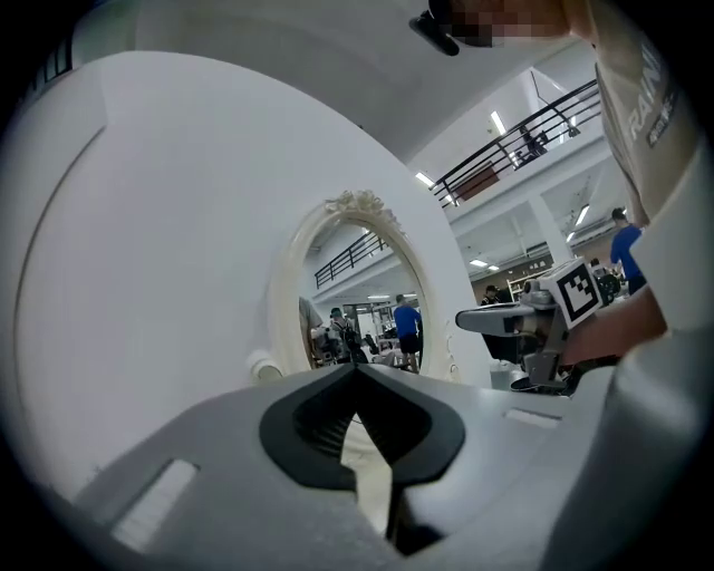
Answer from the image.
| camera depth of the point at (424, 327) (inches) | 23.0 |
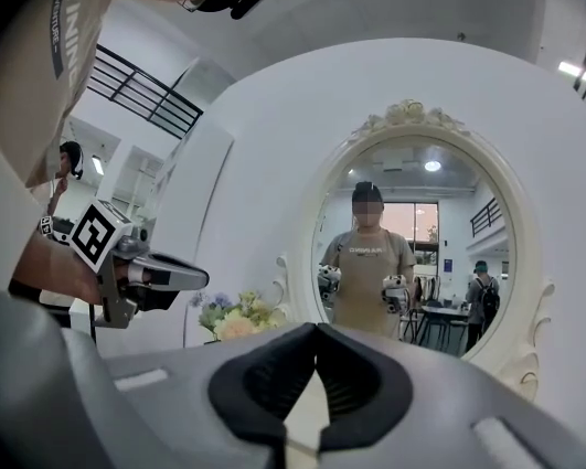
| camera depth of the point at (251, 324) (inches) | 14.4 |
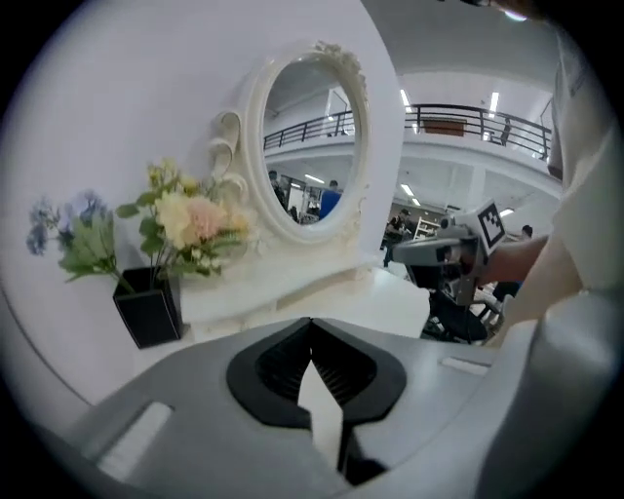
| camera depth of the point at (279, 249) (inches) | 16.3 |
